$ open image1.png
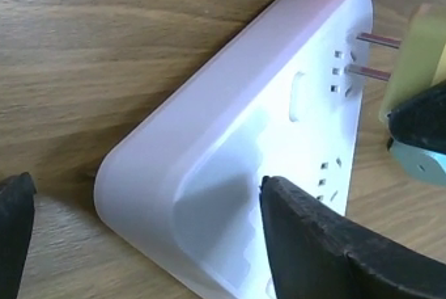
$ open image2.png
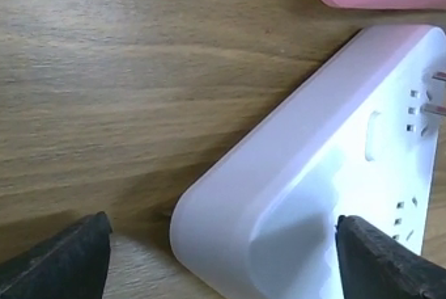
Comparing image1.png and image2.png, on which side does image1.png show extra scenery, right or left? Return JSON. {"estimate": "right"}
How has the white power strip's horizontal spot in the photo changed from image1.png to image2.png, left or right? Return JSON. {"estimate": "right"}
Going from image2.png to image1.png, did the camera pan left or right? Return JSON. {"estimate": "right"}
